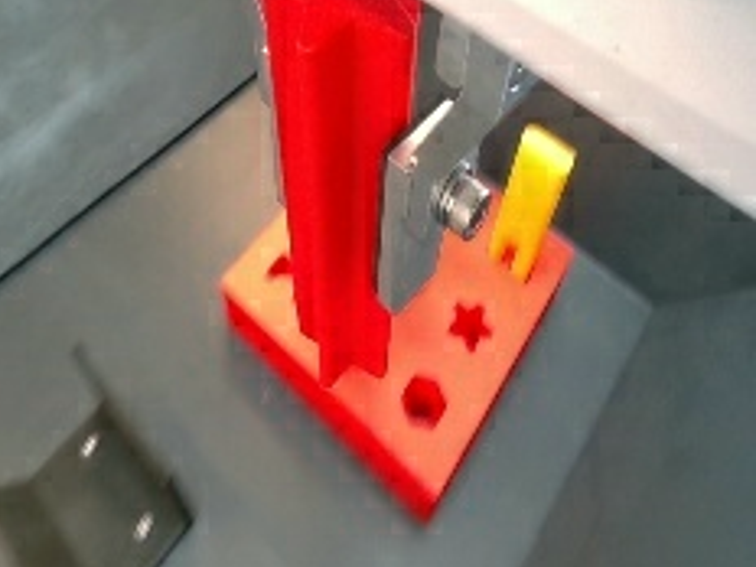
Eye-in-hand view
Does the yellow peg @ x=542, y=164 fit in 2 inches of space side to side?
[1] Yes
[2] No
1
